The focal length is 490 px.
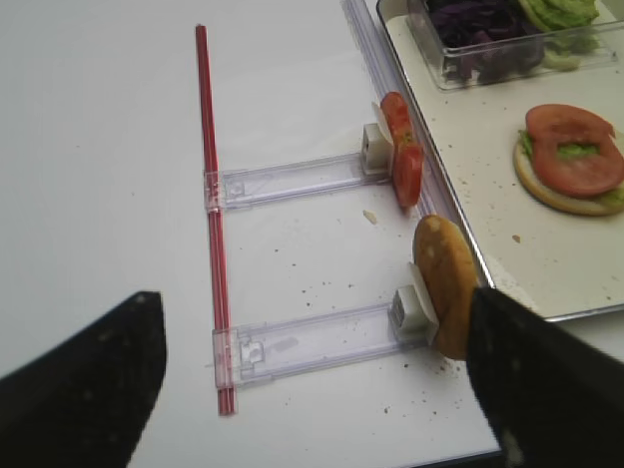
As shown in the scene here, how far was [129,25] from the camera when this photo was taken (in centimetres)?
52.8

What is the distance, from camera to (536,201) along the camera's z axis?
38.1cm

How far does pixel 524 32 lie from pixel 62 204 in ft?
1.44

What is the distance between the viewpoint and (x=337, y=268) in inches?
14.31

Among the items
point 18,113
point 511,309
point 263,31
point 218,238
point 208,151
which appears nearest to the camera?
point 511,309

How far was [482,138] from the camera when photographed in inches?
16.45

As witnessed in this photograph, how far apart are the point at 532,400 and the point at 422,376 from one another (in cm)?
24.0

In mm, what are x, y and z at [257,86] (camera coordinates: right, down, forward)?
(-53, -143, 469)

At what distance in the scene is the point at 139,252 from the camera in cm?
37.9

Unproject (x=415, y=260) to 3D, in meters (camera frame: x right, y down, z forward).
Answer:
(0.067, 0.017, 0.318)

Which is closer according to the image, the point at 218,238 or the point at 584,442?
the point at 584,442

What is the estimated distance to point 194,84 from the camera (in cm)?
47.5

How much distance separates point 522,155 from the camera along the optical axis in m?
0.39

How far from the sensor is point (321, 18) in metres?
0.52

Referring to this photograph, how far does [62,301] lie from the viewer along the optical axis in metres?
0.36

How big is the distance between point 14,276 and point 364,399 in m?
0.27

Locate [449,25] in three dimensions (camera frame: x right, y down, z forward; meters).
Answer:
(0.132, -0.200, 0.461)

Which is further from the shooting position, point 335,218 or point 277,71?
point 277,71

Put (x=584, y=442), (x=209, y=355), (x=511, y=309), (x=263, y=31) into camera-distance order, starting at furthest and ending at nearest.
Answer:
(x=263, y=31), (x=209, y=355), (x=511, y=309), (x=584, y=442)

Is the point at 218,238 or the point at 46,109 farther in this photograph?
the point at 46,109

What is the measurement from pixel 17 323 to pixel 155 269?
0.327 ft

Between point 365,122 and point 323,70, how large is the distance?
0.265ft

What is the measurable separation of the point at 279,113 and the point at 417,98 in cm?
12.9
